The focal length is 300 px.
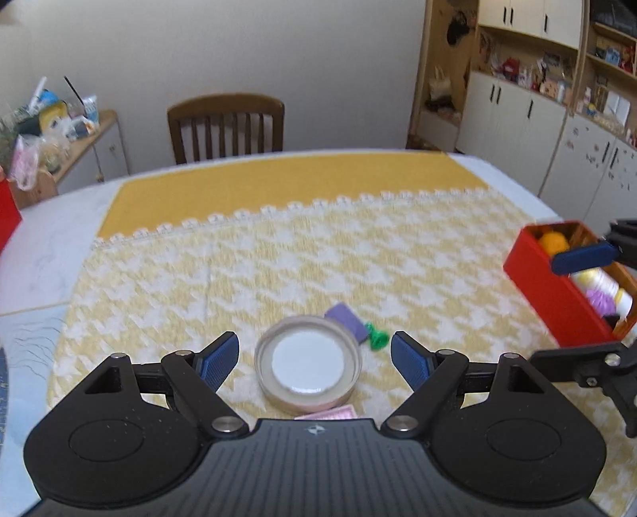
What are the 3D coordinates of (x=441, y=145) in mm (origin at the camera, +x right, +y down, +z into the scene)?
(1258, -1194, 2616)

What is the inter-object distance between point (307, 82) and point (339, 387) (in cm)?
117.0

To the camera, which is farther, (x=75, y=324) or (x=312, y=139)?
(x=312, y=139)

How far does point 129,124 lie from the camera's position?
0.884 meters

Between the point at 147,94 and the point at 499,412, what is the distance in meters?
1.227

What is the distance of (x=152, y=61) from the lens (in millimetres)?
763

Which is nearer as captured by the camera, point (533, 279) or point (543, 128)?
point (533, 279)

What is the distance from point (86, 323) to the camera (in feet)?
0.756

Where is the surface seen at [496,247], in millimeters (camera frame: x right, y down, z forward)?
(252, -25, 360)

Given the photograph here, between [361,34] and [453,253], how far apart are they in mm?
1104

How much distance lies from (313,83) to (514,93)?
5.688ft

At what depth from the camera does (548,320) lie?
25.3cm

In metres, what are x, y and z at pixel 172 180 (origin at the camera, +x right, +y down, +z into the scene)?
(-0.239, -0.141, 0.445)

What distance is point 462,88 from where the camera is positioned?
7.712ft

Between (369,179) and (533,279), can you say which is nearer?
(533,279)

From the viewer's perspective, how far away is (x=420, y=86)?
8.423 ft

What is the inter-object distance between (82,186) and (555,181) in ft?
8.216

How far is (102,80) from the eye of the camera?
721mm

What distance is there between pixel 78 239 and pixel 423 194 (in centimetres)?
53.3

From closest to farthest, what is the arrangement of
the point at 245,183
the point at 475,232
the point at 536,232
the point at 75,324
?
the point at 75,324 → the point at 536,232 → the point at 475,232 → the point at 245,183

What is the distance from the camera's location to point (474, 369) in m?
0.088

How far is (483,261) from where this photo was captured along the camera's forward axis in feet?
1.093

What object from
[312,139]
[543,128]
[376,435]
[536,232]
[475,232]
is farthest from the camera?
[543,128]
